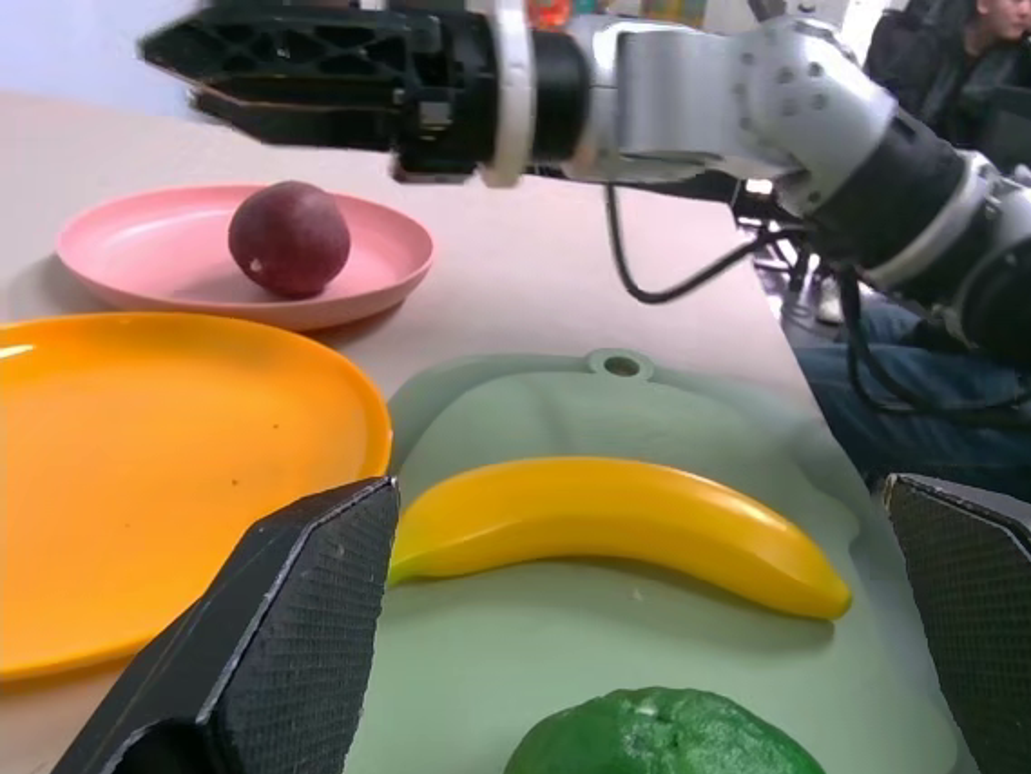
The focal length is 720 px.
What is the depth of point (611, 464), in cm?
25.2
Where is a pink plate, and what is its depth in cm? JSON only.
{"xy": [163, 270], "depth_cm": 40.0}
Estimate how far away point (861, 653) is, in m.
0.23
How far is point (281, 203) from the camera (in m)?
0.37
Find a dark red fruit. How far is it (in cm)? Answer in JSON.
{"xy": [290, 236], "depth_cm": 37.1}
